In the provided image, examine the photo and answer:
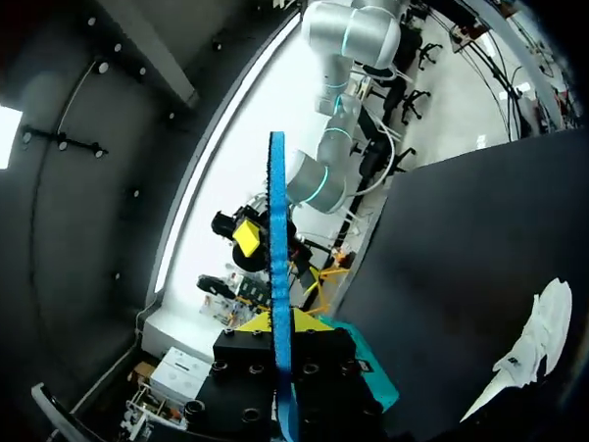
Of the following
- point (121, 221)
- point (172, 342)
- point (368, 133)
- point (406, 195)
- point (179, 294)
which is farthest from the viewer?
point (179, 294)

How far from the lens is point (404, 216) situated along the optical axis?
728mm

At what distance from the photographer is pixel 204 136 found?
271.2 centimetres

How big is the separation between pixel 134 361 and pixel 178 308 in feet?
5.10

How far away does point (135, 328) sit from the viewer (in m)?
2.51

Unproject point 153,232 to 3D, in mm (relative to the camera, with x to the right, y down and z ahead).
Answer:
(-2226, 163, 2726)

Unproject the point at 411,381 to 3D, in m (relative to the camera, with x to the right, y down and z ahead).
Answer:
(0.290, 0.381, 0.326)

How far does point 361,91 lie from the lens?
9.766ft

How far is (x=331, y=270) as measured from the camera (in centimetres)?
256.4

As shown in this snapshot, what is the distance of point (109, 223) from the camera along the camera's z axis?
2.05m

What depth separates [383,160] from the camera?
6.966 ft

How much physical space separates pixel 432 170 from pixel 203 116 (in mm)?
3158

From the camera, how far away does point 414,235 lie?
0.62 metres

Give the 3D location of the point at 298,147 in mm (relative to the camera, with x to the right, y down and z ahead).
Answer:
(70, -1180, 3182)

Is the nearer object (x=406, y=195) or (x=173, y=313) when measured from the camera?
(x=406, y=195)

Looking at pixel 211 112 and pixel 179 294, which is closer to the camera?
pixel 211 112

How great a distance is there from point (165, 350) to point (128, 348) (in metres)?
0.82

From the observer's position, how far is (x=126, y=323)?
246.7 centimetres

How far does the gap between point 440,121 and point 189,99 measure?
10.692 feet

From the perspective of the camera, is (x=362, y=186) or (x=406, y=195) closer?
(x=406, y=195)

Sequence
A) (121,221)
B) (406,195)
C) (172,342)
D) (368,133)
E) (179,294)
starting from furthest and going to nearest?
(179,294), (172,342), (121,221), (368,133), (406,195)

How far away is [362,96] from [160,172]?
337.7cm

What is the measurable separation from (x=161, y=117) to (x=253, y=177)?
1.78 metres
